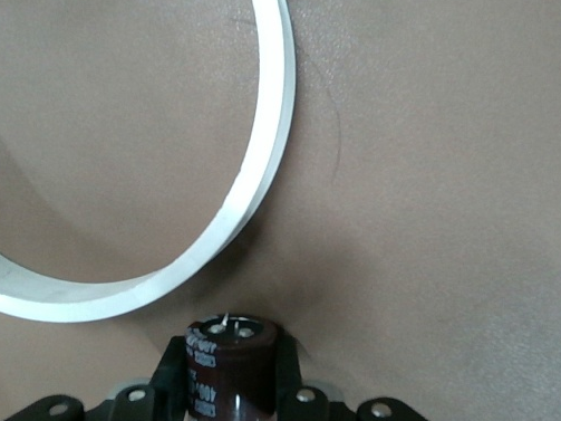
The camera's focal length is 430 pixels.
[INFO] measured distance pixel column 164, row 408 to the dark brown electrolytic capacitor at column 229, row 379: 2 cm.
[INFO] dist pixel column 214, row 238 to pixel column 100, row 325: 7 cm.
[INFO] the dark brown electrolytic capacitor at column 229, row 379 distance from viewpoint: 13 cm.
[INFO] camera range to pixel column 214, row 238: 13 cm.
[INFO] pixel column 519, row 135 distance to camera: 14 cm.
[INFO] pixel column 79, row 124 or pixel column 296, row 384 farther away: Pixel column 79, row 124.
